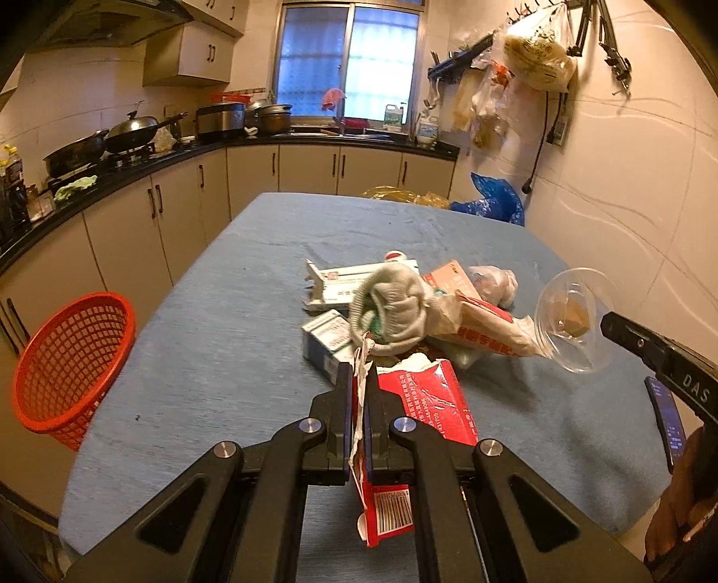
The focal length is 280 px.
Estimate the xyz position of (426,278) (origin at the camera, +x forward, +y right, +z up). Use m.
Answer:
(0.316, 0.082, 0.023)

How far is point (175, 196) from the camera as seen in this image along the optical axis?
100.6 cm

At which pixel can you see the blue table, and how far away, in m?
(225, 323), 0.246 m

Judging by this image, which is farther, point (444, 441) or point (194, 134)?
point (194, 134)

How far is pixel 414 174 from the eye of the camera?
1.538 m

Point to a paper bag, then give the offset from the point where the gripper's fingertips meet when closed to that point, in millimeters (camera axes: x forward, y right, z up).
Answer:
(485, 328), offset (67, 100, 12)

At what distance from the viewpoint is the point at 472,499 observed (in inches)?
2.32

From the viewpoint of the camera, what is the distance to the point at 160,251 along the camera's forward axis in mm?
971

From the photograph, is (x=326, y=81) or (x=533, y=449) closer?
(x=533, y=449)

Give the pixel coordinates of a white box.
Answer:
(328, 341)

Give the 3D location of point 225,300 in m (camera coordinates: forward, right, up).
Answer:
(0.274, -0.141, -0.002)

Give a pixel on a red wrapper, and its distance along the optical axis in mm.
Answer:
[422,404], 119 mm

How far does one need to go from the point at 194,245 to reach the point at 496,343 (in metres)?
1.495

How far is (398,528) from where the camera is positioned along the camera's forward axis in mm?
76

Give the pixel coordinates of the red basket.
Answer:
(67,359)

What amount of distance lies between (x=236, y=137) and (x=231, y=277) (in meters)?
1.649

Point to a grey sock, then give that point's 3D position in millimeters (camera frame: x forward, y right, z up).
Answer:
(395, 310), at (169, 24, -7)

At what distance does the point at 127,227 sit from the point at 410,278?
3.474 ft

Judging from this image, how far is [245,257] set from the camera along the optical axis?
34.7cm

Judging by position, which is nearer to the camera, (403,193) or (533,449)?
(533,449)

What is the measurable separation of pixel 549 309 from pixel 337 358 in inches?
6.67

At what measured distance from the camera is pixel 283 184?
1.571 metres

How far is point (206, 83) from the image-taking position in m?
1.361
